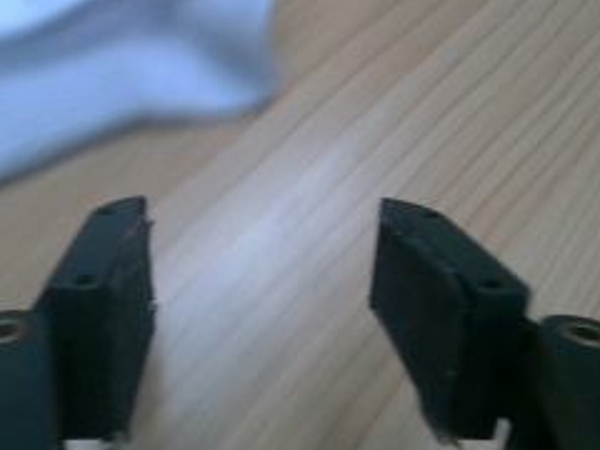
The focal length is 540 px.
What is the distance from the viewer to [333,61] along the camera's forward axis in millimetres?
177

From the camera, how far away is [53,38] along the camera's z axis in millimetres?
159

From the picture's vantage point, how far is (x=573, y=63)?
198 millimetres

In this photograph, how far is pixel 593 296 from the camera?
15.4 centimetres

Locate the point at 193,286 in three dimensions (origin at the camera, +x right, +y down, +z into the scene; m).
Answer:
(-0.026, 0.015, 0.130)

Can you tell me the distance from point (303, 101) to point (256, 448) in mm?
100

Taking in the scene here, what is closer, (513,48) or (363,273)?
(363,273)

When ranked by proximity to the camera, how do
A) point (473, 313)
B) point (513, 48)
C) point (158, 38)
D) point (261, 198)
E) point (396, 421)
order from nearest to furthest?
point (473, 313)
point (396, 421)
point (261, 198)
point (158, 38)
point (513, 48)

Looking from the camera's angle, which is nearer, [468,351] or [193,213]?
[468,351]

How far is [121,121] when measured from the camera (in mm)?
149

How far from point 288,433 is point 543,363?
64 mm

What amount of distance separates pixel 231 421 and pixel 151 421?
18 millimetres

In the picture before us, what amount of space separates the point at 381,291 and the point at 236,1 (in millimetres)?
117

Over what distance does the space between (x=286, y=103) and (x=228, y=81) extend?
19 millimetres

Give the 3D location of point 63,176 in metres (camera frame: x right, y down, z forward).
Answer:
(-0.062, -0.013, 0.137)

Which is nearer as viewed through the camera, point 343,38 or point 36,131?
point 36,131

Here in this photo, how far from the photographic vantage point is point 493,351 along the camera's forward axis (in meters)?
0.080

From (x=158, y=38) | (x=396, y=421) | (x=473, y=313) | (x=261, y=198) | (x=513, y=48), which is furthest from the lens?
(x=513, y=48)

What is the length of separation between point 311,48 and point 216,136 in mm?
47

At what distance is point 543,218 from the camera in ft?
0.535

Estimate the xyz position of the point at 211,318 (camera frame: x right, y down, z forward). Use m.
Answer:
(-0.021, 0.022, 0.127)

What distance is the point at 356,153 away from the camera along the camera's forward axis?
0.527 feet

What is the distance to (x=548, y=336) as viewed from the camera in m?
0.075
